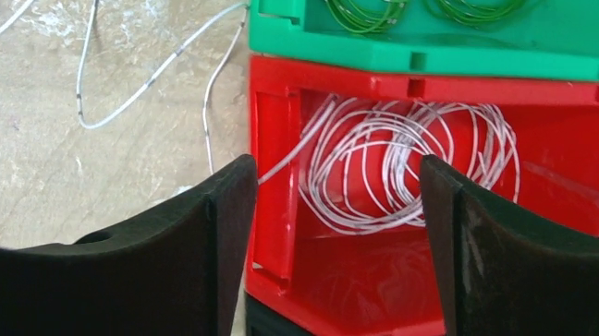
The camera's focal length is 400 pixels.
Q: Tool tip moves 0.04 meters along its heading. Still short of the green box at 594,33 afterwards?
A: Yes.
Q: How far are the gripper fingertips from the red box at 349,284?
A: Measured at the fingertips, my distance to the red box at 349,284 is 0.086 meters.
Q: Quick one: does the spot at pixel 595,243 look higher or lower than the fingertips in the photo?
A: The spot at pixel 595,243 is lower in the photo.
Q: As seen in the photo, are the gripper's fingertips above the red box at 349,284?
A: Yes.
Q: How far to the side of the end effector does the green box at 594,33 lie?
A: In the left-right direction, the green box at 594,33 is displaced from the claw by 0.130 meters to the right.
